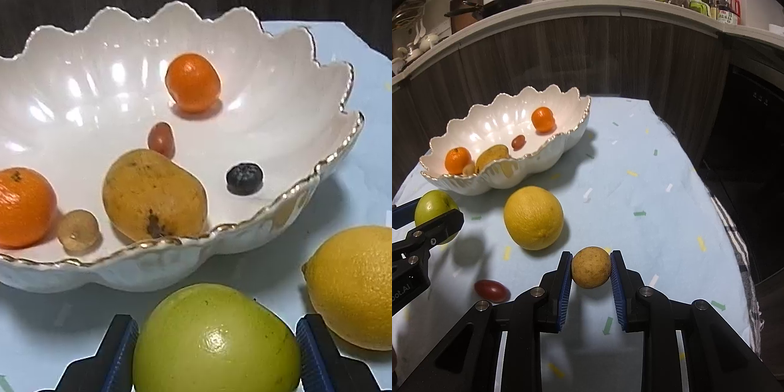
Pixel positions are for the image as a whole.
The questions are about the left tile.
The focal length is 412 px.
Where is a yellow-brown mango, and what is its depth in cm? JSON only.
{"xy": [153, 200], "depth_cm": 19.5}
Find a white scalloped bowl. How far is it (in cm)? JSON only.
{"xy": [22, 263], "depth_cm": 13.8}
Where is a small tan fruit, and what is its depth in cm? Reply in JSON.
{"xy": [78, 229], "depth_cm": 20.7}
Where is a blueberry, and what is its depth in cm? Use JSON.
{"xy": [243, 178], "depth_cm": 24.1}
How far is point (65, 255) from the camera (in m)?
0.213
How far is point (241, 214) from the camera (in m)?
0.233
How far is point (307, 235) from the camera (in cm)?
23.1
